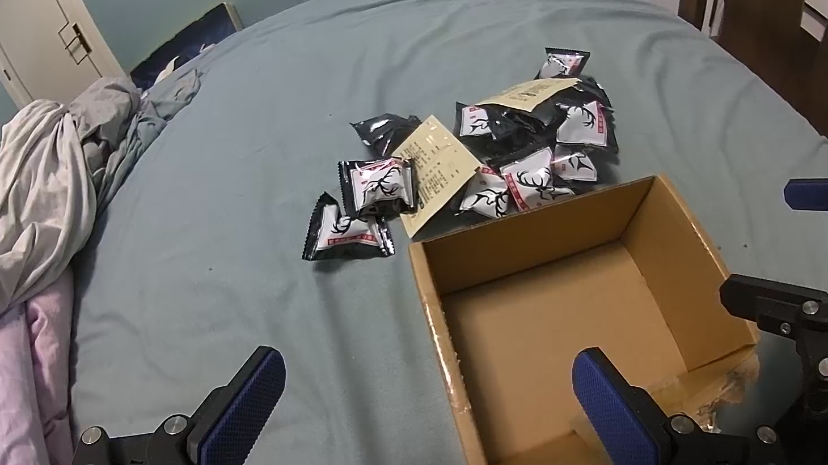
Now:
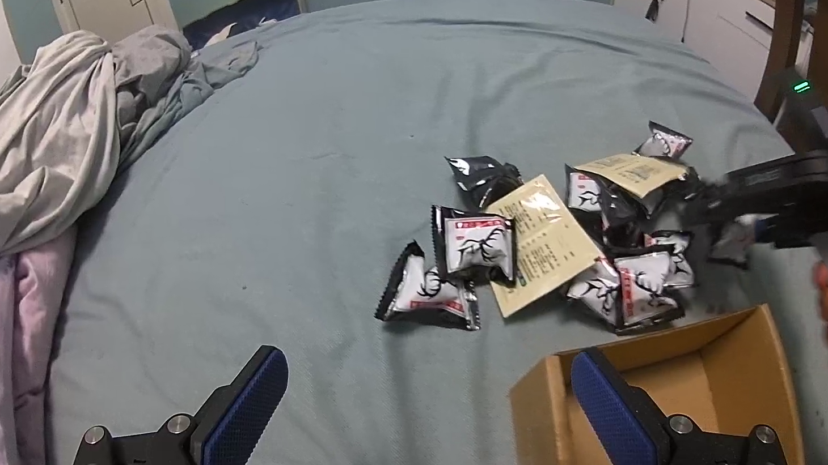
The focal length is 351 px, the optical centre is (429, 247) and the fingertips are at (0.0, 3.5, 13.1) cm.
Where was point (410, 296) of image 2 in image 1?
[326, 236]
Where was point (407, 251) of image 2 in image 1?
[321, 202]
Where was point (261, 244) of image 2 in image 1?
[220, 233]
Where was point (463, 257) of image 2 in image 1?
[366, 196]
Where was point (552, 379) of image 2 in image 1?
[416, 261]
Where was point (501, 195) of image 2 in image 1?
[401, 142]
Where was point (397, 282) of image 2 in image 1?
[316, 228]
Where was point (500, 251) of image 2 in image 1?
[397, 184]
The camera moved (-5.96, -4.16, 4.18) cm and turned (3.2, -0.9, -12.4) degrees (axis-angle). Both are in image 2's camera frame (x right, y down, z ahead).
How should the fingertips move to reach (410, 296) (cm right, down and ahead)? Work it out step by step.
Same point in image 1: (326, 236)
Lens distortion: small
Corrected for the turn = (326, 236) rotated by (-3.2, 0.9, 12.4) degrees = (335, 234)
Disparity in x = 335 - 410 = -75 px
Pixels from centre = 335 - 429 = -94 px
Depth = (focal length * move right - pixels from centre * move ahead) / disparity = (351 * (-5.96) - (-94) * 4.18) / (-75) = (-2091.96 - (-392.92)) / (-75) = -1699.04 / (-75) = 22.7 cm
Right of the camera = (x - centre x) * depth / focal length = (410 - 429) * 22.7 / 351 = -1.2 cm
Down from the camera = (y - centre y) * depth / focal length = (296 - 247) * 22.7 / 351 = 3.2 cm
Offset = (right, down, depth) - fingertips = (-1.2, 3.2, 22.7) - (0.0, 3.5, 13.1) = (-1.2, -0.3, 9.6) cm
Between the fingers? no
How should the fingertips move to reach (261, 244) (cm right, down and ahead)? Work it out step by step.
Same point in image 1: (220, 233)
Lens distortion: too large to triangulate
Estimated depth ~ 28.3 cm
Right of the camera ~ -14.8 cm
Down from the camera ~ -0.3 cm
Offset = (right, down, depth) - fingertips = (-14.8, -0.3, 28.3) - (0.0, 3.5, 13.1) = (-14.8, -3.8, 15.2) cm
Between the fingers? no
